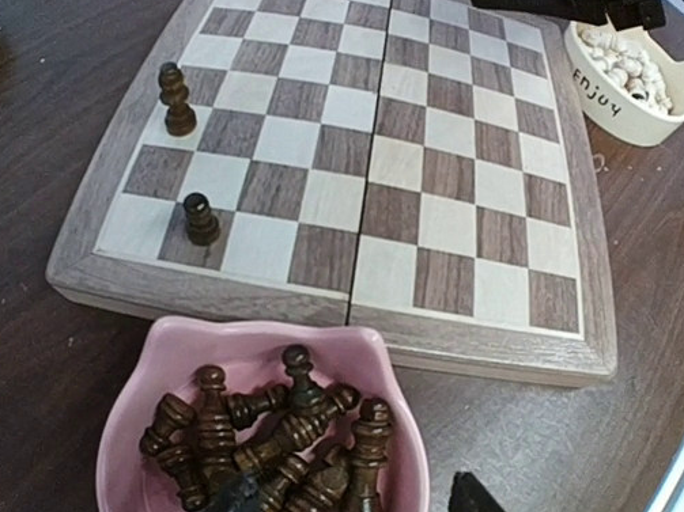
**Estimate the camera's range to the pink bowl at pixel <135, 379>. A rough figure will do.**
Close to 156 millimeters.

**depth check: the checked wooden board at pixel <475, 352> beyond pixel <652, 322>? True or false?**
false

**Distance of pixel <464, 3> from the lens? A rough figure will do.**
The camera is 308 millimeters from pixel <464, 3>.

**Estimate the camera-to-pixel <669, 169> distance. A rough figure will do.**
The depth is 305 millimeters.

